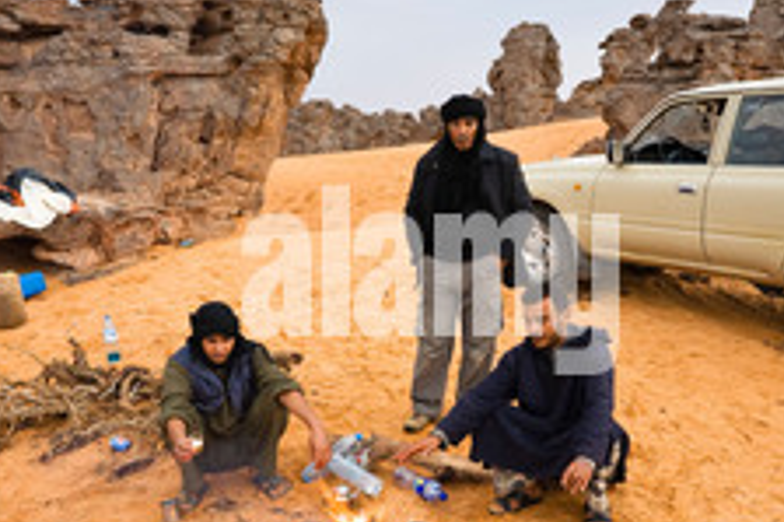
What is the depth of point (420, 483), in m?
3.656
